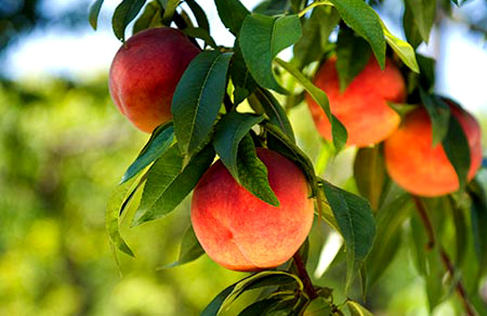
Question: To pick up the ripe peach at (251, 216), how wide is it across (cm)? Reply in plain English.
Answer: 7.3 centimetres

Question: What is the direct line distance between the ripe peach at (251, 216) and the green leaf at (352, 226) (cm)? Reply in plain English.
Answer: About 6.0 centimetres.

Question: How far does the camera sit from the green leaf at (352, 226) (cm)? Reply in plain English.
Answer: It's roughly 63.8 centimetres from the lens.

